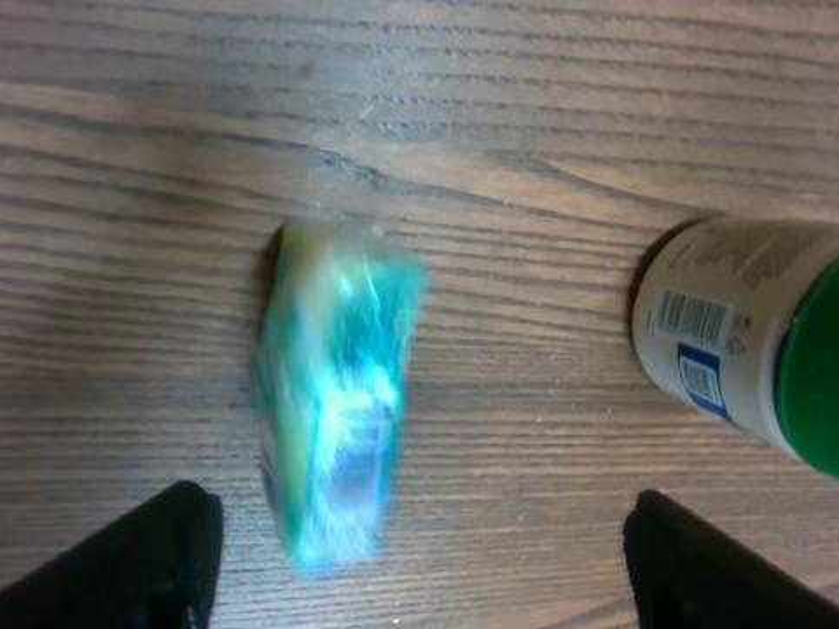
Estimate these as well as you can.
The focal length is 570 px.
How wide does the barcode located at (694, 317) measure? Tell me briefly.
Close to 12 mm.
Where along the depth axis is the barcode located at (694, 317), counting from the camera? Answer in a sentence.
I'd say 168 mm.
